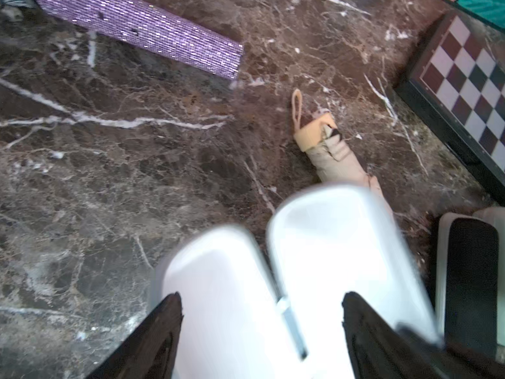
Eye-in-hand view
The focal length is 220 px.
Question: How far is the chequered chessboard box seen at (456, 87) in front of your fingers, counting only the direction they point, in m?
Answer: About 0.275 m.

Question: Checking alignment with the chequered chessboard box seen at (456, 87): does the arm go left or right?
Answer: Right.

